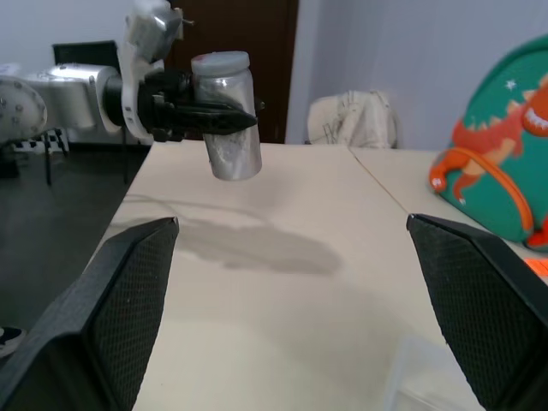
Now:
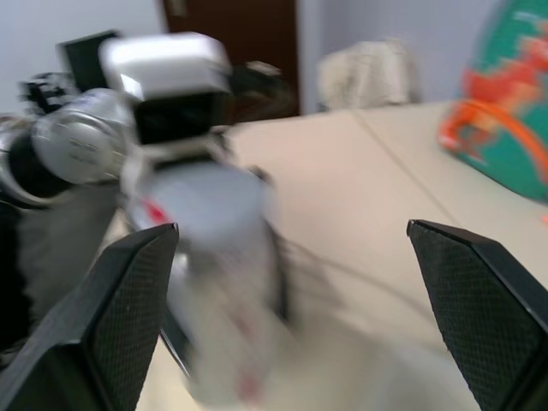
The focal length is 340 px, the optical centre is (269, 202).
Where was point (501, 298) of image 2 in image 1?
on the gripper
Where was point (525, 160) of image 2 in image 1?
[506, 206]
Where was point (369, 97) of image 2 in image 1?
[355, 141]
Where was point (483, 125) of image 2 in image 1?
[469, 171]
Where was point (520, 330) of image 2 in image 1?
on the gripper
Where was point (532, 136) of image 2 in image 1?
[514, 185]
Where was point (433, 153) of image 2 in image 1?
[422, 192]
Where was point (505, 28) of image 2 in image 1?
[493, 92]
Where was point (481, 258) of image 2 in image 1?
on the gripper
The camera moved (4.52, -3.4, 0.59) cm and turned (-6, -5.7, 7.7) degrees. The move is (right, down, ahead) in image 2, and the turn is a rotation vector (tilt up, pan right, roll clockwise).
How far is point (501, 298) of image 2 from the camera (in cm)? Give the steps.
Same point in image 1: it moves with the camera, so can't triangulate
Estimated depth ≈ 6.3 cm
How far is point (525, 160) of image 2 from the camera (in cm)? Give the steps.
Same point in image 1: (506, 206)
Lens distortion: small
Without the rotation = (506, 206) rotated by (6, 5.7, -7.7) degrees = (559, 132)
Shift in x = 559 − 525 = 34 px
Pixels from centre = 559 − 269 = 290 px
Depth = (focal length × move right − pixels from centre × move ahead) ÷ shift = (340 × 4.52 − 290 × 0.59) ÷ 34 = (1536.8 − 171.1) ÷ 34 = 1365.7 ÷ 34 = 40.2 cm
